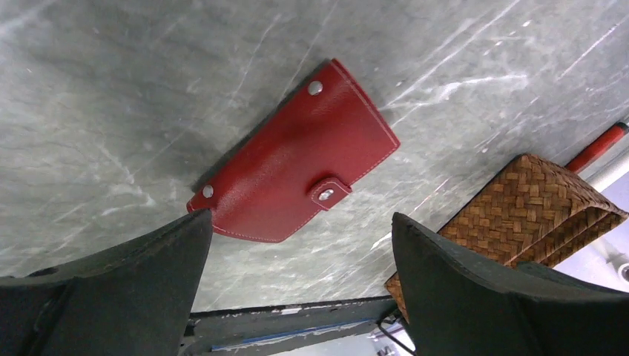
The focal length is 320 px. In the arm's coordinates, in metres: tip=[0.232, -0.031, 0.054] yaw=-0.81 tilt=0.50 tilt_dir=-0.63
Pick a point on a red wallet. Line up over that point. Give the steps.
Red wallet: pixel (324, 141)
Going straight down, the gripper lands at: (277, 180)
Gap right in the picture ≈ 0.026 m
Gap up in the picture ≈ 0.016 m
Picture right, in the arm's axes = (cos(yaw), sin(yaw)) = (cos(-0.81), sin(-0.81)) = (0.689, -0.724)
Picture up, in the arm's axes = (-sin(yaw), cos(yaw)) = (0.724, 0.689)
Move = gap right × picture right + gap up × picture up = 0.026 × (0.689, -0.724) + 0.016 × (0.724, 0.689) = (0.029, -0.008) m
Goal = tip + move = (0.232, -0.031) + (0.029, -0.008) = (0.261, -0.039) m
Distance to move = √(0.029² + (-0.008)²) = 0.030 m
Lined up to begin with (within 0.02 m)? 0.030 ≥ 0.02, so no
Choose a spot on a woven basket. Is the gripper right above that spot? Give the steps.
Woven basket: pixel (538, 214)
Going straight down, the gripper lands at: (277, 180)
Gap right in the picture ≈ 0.258 m
Gap up in the picture ≈ -0.137 m
Picture right, in the arm's axes = (cos(yaw), sin(yaw)) = (cos(-0.81), sin(-0.81)) = (0.689, -0.724)
Picture up, in the arm's axes = (-sin(yaw), cos(yaw)) = (0.724, 0.689)
Move = gap right × picture right + gap up × picture up = 0.258 × (0.689, -0.724) + (-0.137) × (0.724, 0.689) = (0.079, -0.281) m
Goal = tip + move = (0.232, -0.031) + (0.079, -0.281) = (0.311, -0.312) m
Distance to move = √(0.079² + (-0.281)²) = 0.292 m
Lined up (within 0.02 m)? 0.292 ≥ 0.02, so no
